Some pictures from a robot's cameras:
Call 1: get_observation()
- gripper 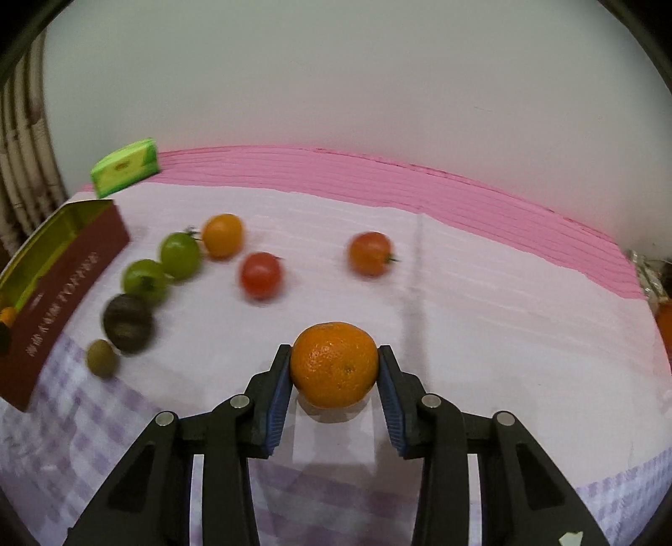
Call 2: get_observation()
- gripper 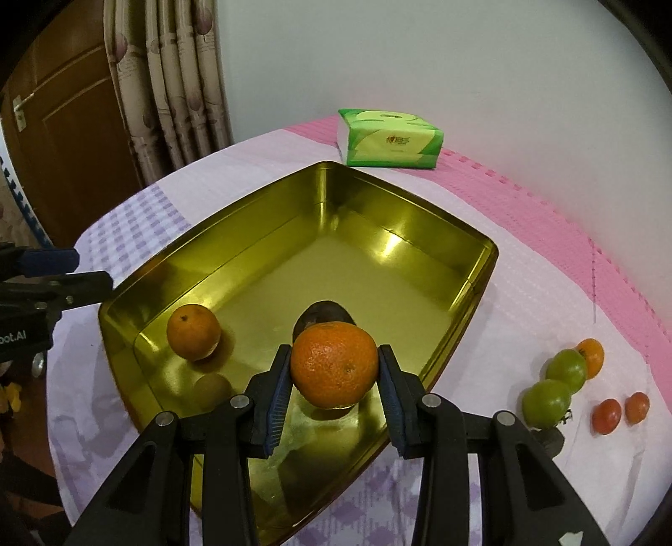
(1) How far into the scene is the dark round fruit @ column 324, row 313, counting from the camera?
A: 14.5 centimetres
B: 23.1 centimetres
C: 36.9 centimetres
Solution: A
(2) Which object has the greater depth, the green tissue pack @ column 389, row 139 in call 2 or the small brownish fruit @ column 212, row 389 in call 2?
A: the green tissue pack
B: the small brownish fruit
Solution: A
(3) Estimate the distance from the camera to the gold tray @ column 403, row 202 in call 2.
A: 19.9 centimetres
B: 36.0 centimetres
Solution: A
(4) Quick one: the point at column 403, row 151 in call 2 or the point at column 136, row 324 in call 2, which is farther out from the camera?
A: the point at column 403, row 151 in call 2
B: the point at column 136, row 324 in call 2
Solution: A
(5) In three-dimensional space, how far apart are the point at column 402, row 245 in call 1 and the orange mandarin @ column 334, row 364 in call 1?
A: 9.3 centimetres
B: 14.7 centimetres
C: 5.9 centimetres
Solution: B
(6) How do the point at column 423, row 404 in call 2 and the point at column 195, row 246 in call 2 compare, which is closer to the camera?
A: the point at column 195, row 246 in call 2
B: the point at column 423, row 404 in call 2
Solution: B
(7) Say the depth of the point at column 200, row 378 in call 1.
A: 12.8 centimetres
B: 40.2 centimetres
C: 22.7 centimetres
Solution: A
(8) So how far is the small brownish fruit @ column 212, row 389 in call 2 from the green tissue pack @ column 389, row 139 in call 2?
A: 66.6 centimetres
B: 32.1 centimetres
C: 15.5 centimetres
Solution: B
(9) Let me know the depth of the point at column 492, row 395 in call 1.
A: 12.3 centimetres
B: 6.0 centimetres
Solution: A
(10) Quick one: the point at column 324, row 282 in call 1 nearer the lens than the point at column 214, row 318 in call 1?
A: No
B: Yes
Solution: A
